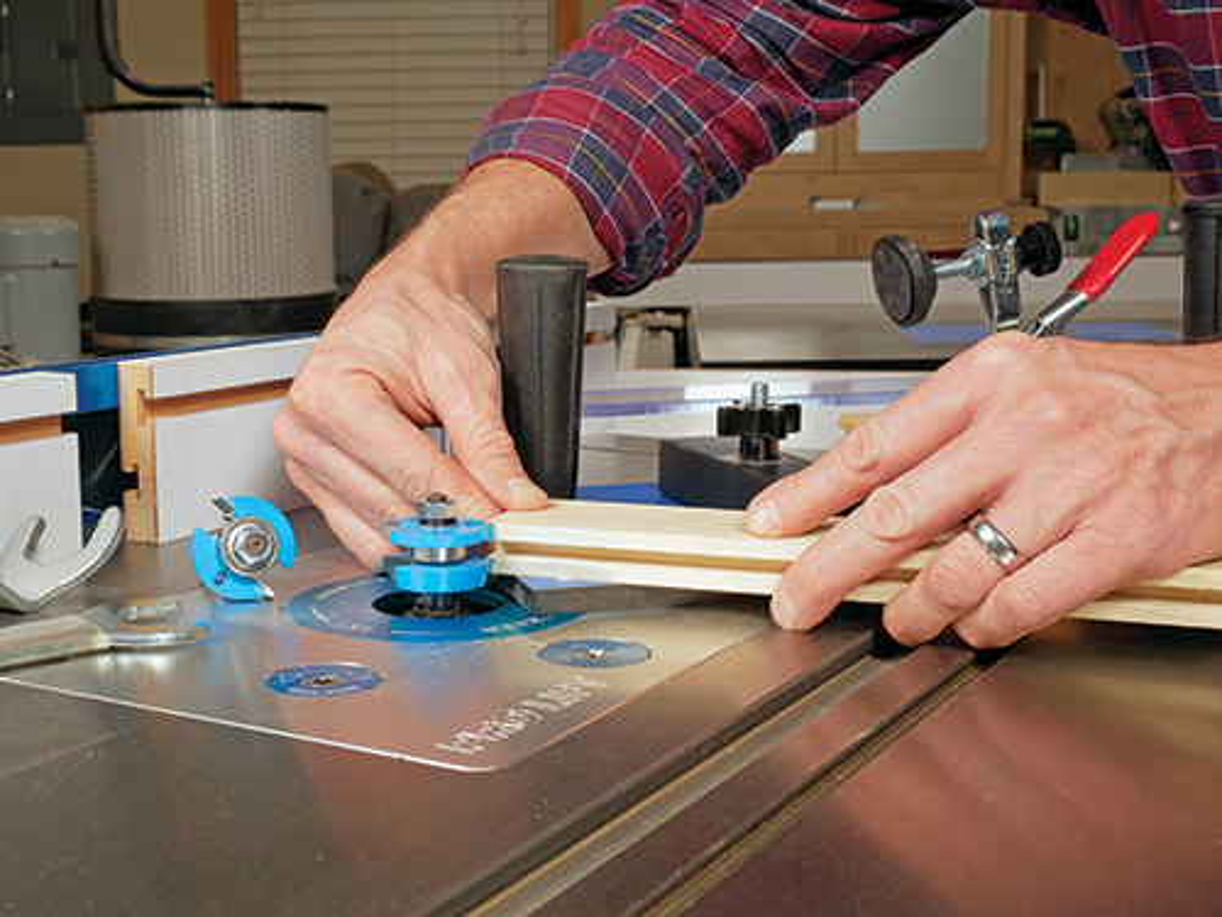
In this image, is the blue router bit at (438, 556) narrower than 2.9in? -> yes
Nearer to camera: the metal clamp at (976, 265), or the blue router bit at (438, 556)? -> blue router bit
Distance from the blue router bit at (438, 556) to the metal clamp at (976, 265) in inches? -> 12.3
